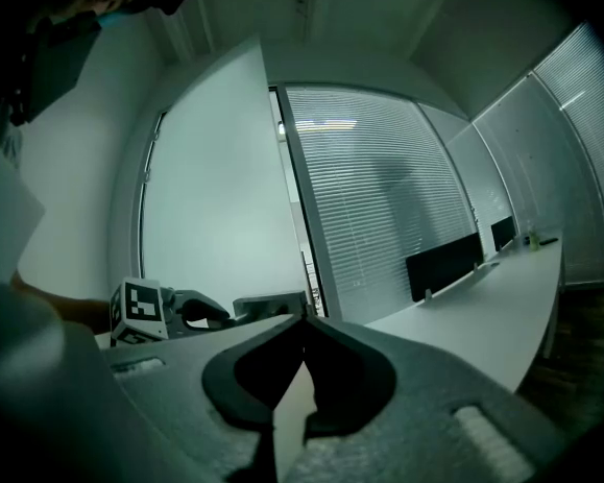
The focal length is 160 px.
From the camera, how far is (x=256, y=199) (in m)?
0.67

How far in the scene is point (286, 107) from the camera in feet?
2.50

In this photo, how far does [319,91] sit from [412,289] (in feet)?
4.49

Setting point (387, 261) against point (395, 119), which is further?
point (395, 119)

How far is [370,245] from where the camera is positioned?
27.82 inches

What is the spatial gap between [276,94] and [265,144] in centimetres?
47.2

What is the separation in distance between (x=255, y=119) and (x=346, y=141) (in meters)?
0.54

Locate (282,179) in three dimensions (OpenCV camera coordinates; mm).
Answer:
(-92, -285, 692)

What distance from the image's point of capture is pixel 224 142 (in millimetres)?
692

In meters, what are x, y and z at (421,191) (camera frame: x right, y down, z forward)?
(0.735, -0.301, 0.793)

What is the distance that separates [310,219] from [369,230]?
0.974 ft

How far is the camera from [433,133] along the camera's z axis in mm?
908

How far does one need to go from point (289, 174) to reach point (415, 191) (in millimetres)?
744

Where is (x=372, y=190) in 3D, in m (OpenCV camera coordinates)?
(0.371, -0.266, 0.753)

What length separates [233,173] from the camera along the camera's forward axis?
67.4 centimetres

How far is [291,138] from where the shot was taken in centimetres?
73.2

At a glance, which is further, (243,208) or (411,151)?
(411,151)

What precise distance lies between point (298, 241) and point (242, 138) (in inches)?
24.43

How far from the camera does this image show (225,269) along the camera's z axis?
2.020 ft

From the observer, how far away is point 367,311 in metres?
0.65

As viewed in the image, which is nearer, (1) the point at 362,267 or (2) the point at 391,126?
(1) the point at 362,267
